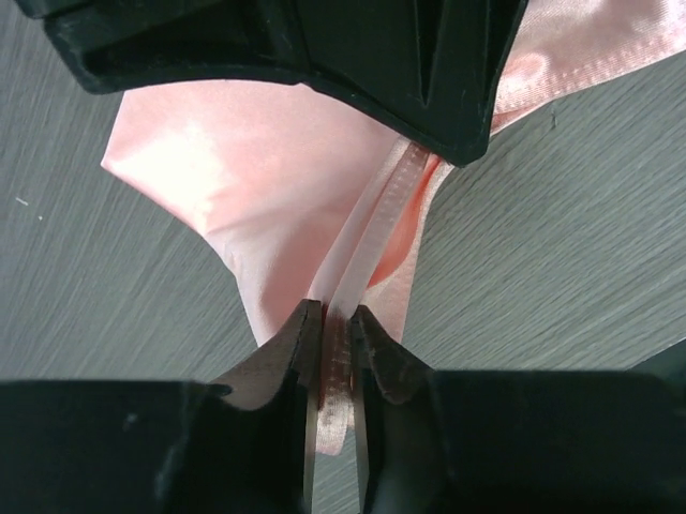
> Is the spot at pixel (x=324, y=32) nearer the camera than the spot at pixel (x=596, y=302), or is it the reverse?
The spot at pixel (x=324, y=32).
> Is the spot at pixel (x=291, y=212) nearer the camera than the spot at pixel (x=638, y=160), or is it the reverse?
The spot at pixel (x=638, y=160).
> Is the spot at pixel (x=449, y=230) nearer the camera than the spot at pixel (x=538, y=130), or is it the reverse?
The spot at pixel (x=538, y=130).
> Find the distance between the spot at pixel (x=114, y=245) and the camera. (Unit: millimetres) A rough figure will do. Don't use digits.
Two hundred eighty-five millimetres.
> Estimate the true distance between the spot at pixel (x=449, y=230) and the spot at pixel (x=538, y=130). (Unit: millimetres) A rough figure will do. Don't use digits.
Fifty-nine millimetres.
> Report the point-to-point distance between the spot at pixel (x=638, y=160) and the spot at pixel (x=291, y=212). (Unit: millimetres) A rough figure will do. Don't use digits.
One hundred sixty-two millimetres.
